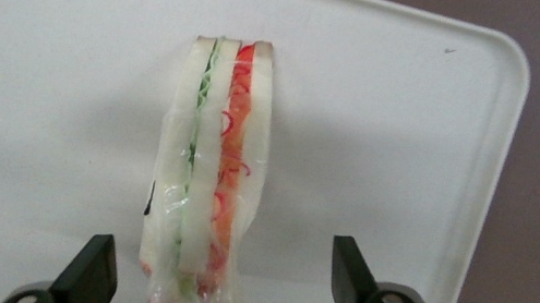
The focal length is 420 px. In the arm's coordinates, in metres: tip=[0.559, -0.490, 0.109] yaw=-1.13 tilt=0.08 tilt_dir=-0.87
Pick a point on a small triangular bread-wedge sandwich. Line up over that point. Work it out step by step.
Small triangular bread-wedge sandwich: at (206, 193)
Going straight down, the gripper lands at: (226, 227)
Gap right in the picture ~ -0.009 m
Gap up in the picture ~ 0.012 m
Picture right, in the arm's axes = (cos(yaw), sin(yaw)) = (cos(-1.13), sin(-1.13)) = (0.427, -0.904)
Picture up, in the arm's axes = (-sin(yaw), cos(yaw)) = (0.904, 0.427)
Move = gap right * picture right + gap up * picture up = -0.009 * (0.427, -0.904) + 0.012 * (0.904, 0.427) = (0.007, 0.013) m
Goal = tip + move = (0.559, -0.490) + (0.007, 0.013) = (0.566, -0.477) m
Distance to move = sqrt(0.007**2 + 0.013**2) = 0.015 m
Already lined up (within 0.02 m)? 0.015 < 0.02, so yes
